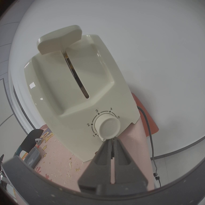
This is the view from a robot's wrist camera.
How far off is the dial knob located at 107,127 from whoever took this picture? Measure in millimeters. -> 77
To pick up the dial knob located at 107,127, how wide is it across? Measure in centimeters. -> 3
